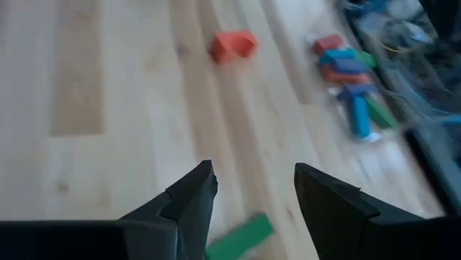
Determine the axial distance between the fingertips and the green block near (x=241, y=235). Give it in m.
0.084
